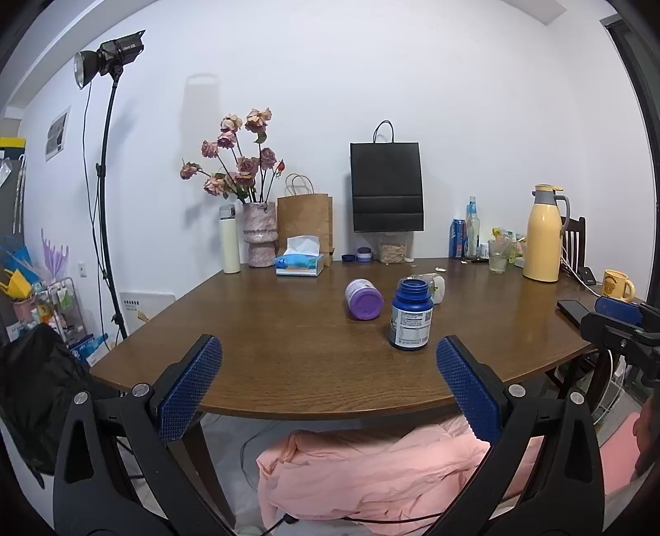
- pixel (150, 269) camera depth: 1046 mm.
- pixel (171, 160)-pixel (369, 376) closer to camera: Pixel (369, 376).
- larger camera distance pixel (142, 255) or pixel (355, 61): Pixel (142, 255).
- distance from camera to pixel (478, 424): 63 mm.
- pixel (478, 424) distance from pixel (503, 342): 370 mm.
